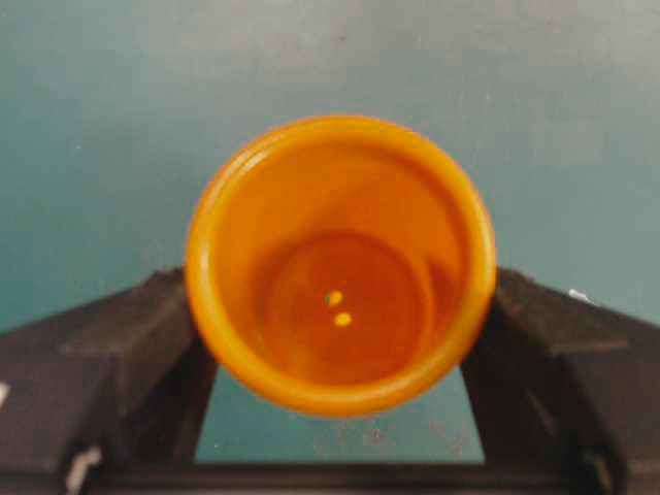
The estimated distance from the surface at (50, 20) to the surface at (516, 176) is 20.7 centimetres.
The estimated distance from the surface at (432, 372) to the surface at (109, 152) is 19.8 centimetres.
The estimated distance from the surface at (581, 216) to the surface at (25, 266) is 22.2 centimetres.
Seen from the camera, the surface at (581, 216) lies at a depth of 25.9 centimetres.
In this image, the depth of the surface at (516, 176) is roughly 26.2 centimetres.
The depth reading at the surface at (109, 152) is 26.9 centimetres.
